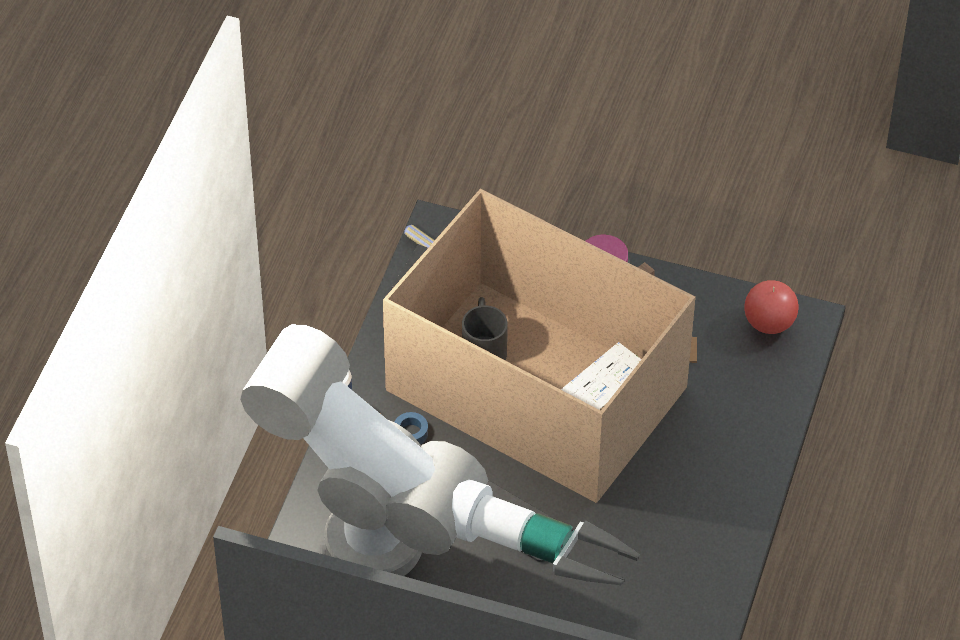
The mug at (486, 328) appears at a camera distance of 4.7 m.
The spot at (336, 391) appears at a camera distance of 4.2 m.
From the lens, the spot at (469, 529) is about 4.3 m away.
The actual distance between the spot at (499, 280) and the mug at (486, 328) is close to 0.1 m.
From where the picture was taken, the spot at (406, 299) is about 4.6 m away.
From the lens, the spot at (509, 421) is about 4.5 m away.
